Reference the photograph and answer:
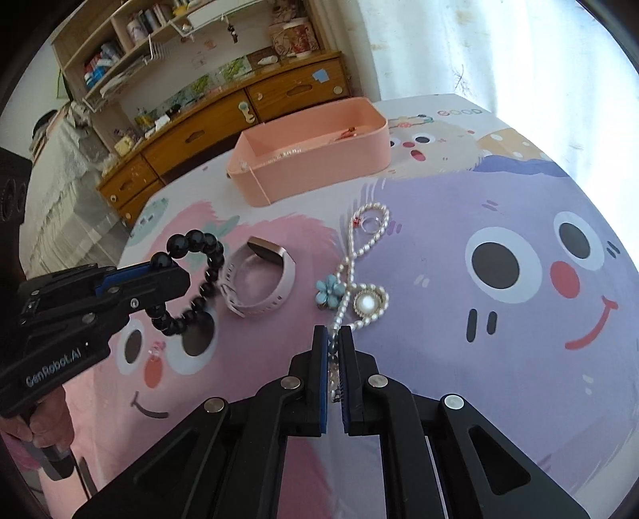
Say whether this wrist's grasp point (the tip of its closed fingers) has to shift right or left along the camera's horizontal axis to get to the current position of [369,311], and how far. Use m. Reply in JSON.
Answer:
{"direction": "right", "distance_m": 0.024}

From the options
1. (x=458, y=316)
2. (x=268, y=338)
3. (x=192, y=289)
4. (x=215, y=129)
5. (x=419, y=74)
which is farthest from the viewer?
(x=215, y=129)

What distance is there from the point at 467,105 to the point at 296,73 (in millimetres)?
608

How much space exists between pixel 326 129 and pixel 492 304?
30.1 centimetres

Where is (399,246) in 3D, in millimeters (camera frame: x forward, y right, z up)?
(182, 53, 21)

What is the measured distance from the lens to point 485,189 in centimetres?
19.1

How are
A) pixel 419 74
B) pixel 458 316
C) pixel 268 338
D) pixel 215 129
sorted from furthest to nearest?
pixel 215 129 → pixel 419 74 → pixel 268 338 → pixel 458 316

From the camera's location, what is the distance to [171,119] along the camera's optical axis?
0.68 meters

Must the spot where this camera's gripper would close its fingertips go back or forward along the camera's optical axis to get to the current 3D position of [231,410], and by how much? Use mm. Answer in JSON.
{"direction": "back", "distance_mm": 65}

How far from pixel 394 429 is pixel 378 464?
85 mm

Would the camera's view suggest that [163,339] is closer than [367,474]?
No

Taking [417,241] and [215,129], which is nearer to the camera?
[417,241]

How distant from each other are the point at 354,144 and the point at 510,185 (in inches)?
6.41

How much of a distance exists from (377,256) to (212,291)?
0.479 feet

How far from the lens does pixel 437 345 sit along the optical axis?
0.14 m

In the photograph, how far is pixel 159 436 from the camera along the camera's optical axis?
5.56 inches

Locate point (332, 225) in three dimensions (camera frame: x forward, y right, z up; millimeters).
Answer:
(211, 2, 43)

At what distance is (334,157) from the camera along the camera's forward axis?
0.21 metres

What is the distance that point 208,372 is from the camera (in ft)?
0.54

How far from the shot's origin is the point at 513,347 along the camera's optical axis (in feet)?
0.39

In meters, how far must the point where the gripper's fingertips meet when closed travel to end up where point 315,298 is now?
0.05

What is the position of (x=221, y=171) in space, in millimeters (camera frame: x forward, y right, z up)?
(346, -176, 168)

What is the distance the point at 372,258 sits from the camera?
0.18 metres

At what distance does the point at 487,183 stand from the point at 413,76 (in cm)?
40.6

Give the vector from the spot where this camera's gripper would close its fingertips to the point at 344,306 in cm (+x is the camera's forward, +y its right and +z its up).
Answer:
(3.2, 0.8, 1.6)

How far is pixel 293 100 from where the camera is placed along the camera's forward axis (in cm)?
69.6

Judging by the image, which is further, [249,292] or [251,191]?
[251,191]
